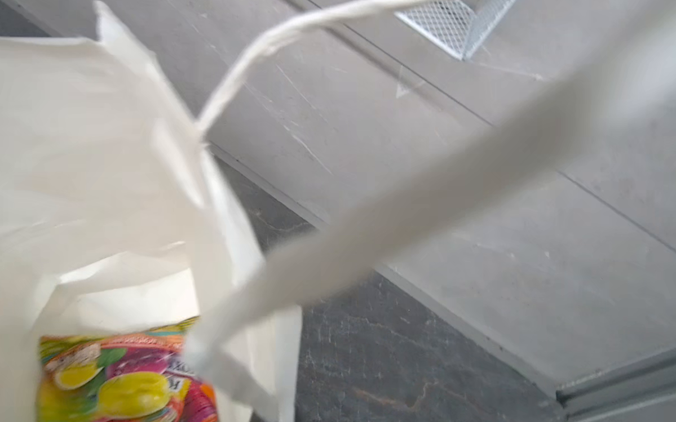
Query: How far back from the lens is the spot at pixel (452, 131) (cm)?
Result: 45.0 cm from the camera.
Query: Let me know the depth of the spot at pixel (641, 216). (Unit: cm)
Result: 45.0 cm or so.
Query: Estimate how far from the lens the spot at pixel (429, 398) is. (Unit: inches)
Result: Its depth is about 18.4 in.
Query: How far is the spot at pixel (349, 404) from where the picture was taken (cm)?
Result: Close to 40.7 cm.
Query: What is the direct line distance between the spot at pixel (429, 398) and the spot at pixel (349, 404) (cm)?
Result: About 11.1 cm, straight-line.
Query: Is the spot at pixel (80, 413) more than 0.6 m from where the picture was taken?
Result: no
